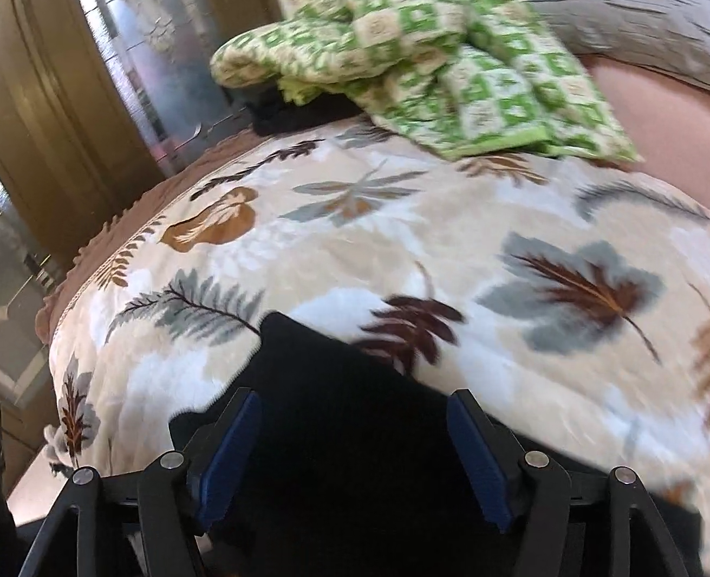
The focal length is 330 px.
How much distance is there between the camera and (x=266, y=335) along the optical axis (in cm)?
20.2

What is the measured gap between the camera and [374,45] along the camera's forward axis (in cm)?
31.1

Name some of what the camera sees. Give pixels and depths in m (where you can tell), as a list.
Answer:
- green checked cloth [425, 36]: 0.294 m
- pants [343, 410]: 0.165 m
- grey quilted pillow [640, 4]

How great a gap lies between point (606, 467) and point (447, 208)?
0.246m

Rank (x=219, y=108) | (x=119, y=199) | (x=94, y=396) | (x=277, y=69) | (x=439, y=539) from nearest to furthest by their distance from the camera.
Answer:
(x=439, y=539), (x=94, y=396), (x=277, y=69), (x=119, y=199), (x=219, y=108)

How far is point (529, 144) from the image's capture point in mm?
334

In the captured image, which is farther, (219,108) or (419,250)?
(219,108)

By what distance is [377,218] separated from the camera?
10.72 inches

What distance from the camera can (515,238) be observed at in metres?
0.261

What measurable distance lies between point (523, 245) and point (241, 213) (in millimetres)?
295

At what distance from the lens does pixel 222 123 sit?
0.906 metres

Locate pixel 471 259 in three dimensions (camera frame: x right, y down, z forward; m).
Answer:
(0.093, -0.024, 0.254)

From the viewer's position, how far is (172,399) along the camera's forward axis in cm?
21.1

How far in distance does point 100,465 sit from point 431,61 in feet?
1.795

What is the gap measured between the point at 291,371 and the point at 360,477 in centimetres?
7.2

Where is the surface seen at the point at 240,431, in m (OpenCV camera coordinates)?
(-0.034, 0.043, 0.090)

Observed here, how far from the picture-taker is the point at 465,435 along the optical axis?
0.092 metres

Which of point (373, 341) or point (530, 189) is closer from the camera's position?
point (373, 341)
